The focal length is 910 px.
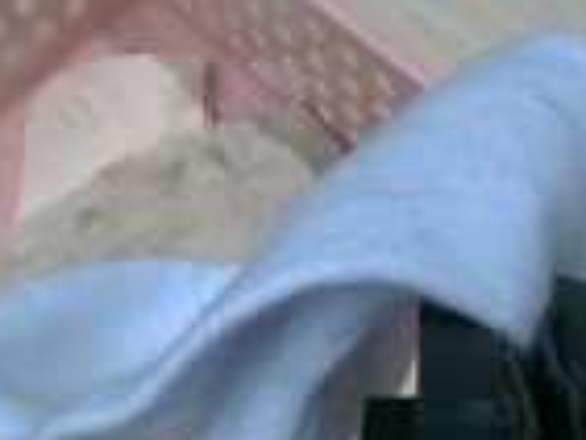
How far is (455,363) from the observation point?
0.287 feet

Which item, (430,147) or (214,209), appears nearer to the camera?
(430,147)

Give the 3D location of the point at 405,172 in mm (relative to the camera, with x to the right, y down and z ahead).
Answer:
(15, -6, 117)

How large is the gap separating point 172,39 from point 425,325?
0.989 feet

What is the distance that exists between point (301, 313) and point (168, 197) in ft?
0.673

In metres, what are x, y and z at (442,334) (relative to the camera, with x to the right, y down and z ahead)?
(0.016, 0.012, 0.094)

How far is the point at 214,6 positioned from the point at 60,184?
8.8 centimetres

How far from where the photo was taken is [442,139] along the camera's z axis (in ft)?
0.401

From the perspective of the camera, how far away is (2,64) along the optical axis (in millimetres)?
360

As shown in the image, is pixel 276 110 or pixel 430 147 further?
pixel 276 110

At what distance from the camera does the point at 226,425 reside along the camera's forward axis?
13.8 centimetres

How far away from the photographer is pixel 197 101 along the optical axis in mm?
356

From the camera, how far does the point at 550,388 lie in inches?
3.49

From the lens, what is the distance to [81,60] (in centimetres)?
38.0

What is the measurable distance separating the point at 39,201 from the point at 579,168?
26.2 centimetres

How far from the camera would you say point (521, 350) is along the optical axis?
0.097 m

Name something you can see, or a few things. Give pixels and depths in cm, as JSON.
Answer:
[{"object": "pale blue sock", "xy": [475, 259], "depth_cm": 10.0}]
